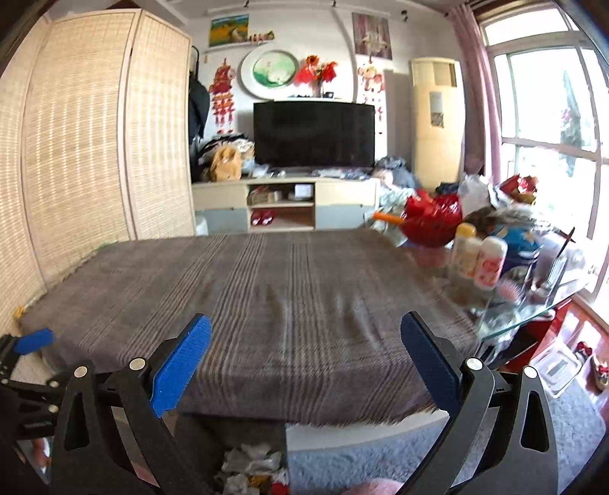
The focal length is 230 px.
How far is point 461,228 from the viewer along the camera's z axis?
0.464 meters

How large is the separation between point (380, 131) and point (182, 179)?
179.0 cm

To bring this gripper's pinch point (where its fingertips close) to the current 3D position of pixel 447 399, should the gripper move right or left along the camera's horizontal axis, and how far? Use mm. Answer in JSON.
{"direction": "right", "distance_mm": 51}

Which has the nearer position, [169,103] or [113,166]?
[113,166]

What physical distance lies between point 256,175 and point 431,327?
1.621m

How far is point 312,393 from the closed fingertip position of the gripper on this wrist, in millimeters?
190

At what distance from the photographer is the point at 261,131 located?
5.908ft

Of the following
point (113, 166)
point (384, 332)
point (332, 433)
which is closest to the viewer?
point (384, 332)

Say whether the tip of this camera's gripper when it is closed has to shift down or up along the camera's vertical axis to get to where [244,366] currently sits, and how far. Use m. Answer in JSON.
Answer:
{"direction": "down", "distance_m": 0.104}

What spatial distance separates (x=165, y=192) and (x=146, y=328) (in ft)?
2.980

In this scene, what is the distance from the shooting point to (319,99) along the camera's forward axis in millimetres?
1788

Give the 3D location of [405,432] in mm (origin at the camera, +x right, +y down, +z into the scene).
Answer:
(257, 459, 420)

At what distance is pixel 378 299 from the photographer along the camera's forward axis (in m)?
0.380

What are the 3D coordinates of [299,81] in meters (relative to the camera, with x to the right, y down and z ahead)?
(-0.043, -1.545, 1.734)

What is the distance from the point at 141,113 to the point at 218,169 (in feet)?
2.890

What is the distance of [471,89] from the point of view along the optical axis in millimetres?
1308

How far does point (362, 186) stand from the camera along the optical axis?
5.389ft

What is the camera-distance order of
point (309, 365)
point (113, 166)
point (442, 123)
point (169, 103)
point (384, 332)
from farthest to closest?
point (442, 123), point (169, 103), point (113, 166), point (384, 332), point (309, 365)

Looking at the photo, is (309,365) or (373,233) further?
(373,233)

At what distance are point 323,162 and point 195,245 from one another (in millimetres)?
1574

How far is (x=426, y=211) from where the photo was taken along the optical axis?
0.582 m

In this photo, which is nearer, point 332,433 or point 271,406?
point 271,406

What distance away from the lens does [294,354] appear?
27.5 cm

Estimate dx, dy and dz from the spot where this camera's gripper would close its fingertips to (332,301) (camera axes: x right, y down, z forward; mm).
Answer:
(47, 47, 253)

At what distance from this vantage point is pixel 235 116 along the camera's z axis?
185.6 centimetres

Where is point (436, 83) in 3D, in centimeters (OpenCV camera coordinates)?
(111.9, -141.1, 136.2)

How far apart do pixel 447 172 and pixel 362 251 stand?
160.6cm
